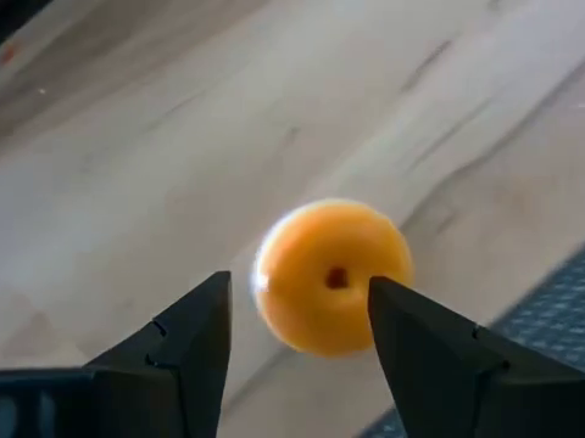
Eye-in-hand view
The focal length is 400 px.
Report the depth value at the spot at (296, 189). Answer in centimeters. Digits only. 14.3
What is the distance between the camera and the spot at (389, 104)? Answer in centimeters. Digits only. 14.7
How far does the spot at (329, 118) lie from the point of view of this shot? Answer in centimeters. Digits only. 14.3
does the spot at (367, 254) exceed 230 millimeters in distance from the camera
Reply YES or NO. NO
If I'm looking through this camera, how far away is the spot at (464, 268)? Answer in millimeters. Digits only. 157
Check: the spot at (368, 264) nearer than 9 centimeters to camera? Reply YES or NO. NO
